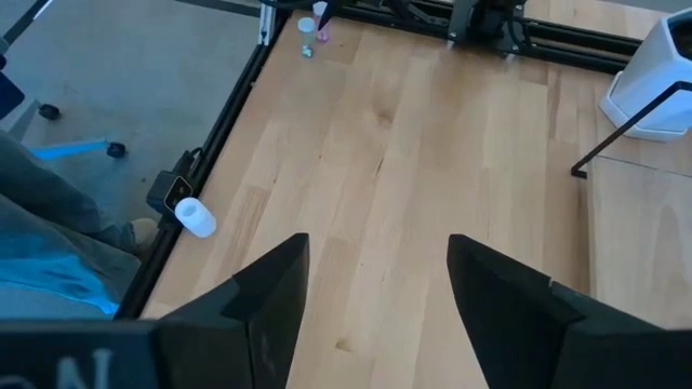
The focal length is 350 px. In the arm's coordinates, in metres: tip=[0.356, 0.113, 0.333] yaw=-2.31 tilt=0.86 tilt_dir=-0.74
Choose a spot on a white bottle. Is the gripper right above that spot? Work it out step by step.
White bottle: at (195, 217)
Going straight down, the gripper lands at: (352, 344)
Error right in the picture ≈ -0.190 m
Error up in the picture ≈ 0.134 m
Picture right, in the arm's axes = (cos(yaw), sin(yaw)) = (cos(-2.31), sin(-2.31)) = (-0.674, -0.739)
Picture up, in the arm's axes = (-sin(yaw), cos(yaw)) = (0.739, -0.674)
Move = error right × picture right + error up × picture up = -0.190 × (-0.674, -0.739) + 0.134 × (0.739, -0.674) = (0.227, 0.050) m
New position = tip + move = (0.356, 0.113) + (0.227, 0.050) = (0.583, 0.163) m
Length of the move = √(0.227² + 0.050²) = 0.232 m
Lined up (within 0.02 m)? 0.232 ≥ 0.02, so no
